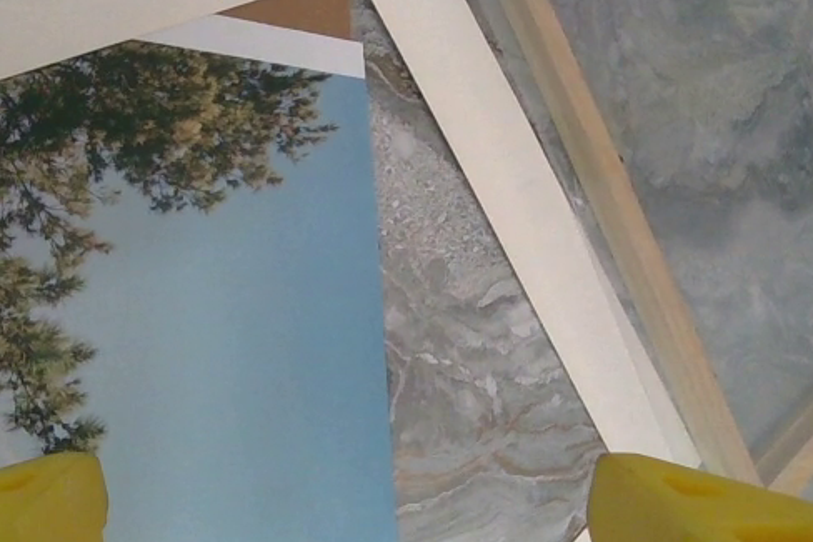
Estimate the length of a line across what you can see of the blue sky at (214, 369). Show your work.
Actual span ≈ 10.5 cm
Endpoints: (84, 378), (384, 358)
Apparent span = √((384 - 84)² + (378 - 358)²) = 301 px
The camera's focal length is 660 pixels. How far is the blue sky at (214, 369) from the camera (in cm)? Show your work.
Distance = focal length × actual span / apparent span = 660 × 10.5 / 301 = 23.0 cm
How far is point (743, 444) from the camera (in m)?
0.331
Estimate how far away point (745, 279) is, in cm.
36.2
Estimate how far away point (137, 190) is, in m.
0.217
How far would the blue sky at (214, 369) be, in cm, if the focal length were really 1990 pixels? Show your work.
Distance = focal length × actual span / apparent span = 1990 × 10.5 / 301 = 69.4 cm
